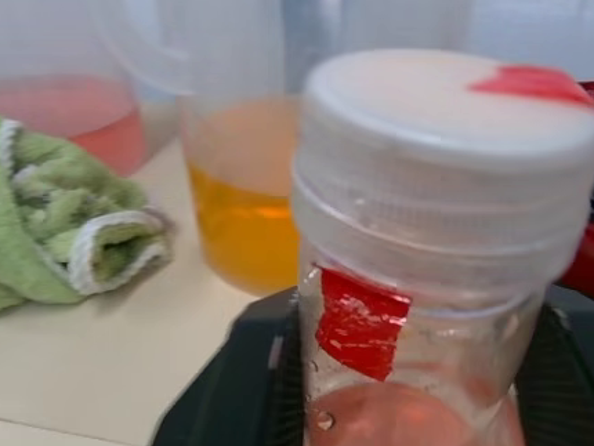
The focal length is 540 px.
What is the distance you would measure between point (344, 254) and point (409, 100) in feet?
0.06

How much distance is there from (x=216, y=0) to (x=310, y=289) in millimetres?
197

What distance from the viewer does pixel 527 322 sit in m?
0.07

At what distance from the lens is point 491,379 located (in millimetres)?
74

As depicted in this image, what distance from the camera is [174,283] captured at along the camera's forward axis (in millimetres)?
338

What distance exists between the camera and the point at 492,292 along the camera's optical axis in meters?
0.06

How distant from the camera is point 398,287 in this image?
64mm

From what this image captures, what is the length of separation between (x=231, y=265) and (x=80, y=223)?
92 millimetres

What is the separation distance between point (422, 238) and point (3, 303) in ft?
1.01

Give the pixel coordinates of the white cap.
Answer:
[449,118]

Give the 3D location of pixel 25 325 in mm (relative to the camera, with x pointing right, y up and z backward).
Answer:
(-149, -57, -311)

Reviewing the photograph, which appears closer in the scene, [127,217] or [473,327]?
[473,327]

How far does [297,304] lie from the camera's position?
0.258 ft

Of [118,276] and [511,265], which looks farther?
[118,276]

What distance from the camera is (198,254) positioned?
360mm

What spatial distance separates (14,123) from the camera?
0.38 m

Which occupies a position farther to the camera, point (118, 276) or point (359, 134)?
point (118, 276)

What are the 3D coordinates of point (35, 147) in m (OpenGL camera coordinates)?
(-0.167, 0.048, -0.370)
